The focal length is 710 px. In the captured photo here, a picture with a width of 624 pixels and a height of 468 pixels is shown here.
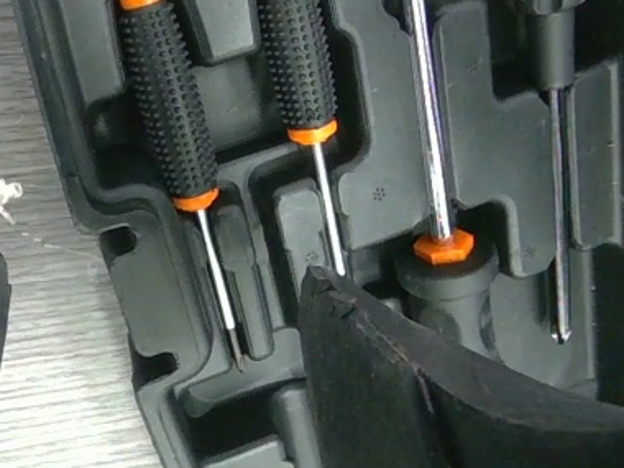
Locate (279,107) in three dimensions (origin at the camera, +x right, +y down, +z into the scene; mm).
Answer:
(-7, -28, 159)

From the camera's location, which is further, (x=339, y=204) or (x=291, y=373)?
(x=291, y=373)

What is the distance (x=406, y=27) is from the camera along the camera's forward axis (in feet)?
0.54

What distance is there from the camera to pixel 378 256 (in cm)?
18.8

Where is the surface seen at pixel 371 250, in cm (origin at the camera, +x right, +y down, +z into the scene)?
(1.4, 0.4, 18.6)

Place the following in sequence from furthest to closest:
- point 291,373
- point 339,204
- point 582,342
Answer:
point 582,342 → point 291,373 → point 339,204

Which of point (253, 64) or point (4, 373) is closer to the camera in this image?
point (253, 64)

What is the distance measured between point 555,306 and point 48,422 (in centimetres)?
14.9

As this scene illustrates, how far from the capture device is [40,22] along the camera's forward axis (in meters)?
0.12

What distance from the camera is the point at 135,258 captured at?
0.483 ft

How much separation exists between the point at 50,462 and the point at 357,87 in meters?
0.13

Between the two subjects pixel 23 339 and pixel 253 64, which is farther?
pixel 23 339

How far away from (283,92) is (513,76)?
0.201 ft

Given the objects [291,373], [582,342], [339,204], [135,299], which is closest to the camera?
[135,299]

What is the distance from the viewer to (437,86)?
0.17 meters

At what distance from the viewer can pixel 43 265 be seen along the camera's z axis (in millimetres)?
173

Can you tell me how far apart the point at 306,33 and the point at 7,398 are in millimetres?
123

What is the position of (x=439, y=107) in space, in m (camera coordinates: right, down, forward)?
(0.029, -0.030, 0.174)

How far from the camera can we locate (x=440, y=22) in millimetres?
165

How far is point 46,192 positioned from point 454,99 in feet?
0.33

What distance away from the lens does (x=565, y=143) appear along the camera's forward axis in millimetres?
195

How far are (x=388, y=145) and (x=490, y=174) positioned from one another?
0.103ft

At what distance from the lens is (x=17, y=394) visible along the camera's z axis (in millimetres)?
184
